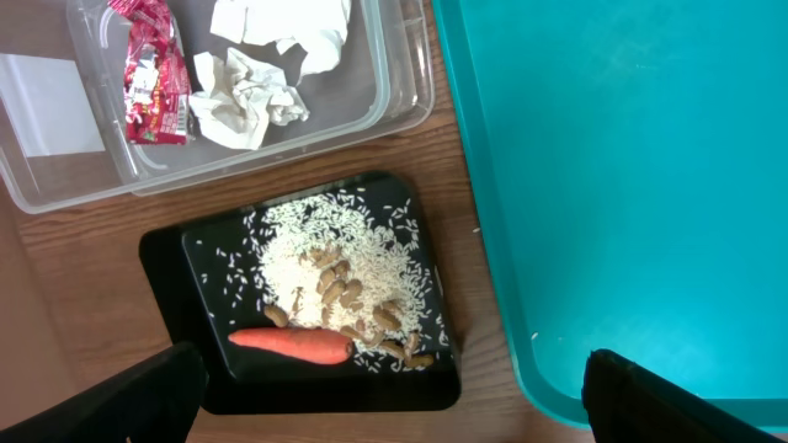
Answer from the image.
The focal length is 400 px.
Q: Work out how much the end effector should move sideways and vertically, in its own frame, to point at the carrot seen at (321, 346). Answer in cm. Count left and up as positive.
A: [6.3, -17.4]
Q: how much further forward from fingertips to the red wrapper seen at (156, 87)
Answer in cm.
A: 27.4
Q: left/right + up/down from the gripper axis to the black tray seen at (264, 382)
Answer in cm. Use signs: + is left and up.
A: [13.3, -25.0]
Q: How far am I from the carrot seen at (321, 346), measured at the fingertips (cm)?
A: 26.5
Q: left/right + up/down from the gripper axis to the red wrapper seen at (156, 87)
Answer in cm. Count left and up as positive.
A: [19.8, 2.8]
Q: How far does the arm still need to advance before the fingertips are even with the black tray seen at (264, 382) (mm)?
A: 220
